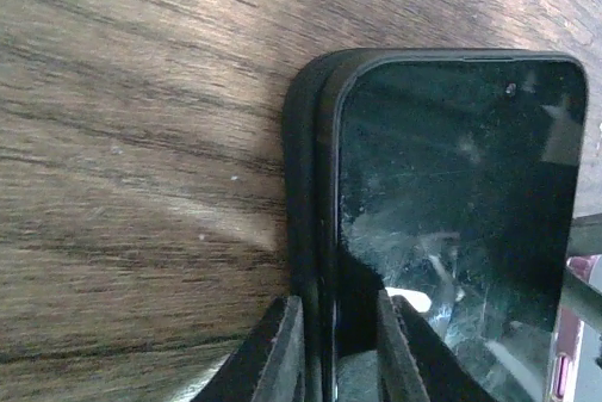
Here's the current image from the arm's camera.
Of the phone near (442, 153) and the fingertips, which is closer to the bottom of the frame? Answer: The fingertips.
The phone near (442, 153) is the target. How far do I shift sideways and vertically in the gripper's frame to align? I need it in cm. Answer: 2.0 centimeters to the right and 3.3 centimeters up.
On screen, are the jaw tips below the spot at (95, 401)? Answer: No.
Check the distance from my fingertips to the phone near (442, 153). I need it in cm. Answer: Around 4.0 centimeters.
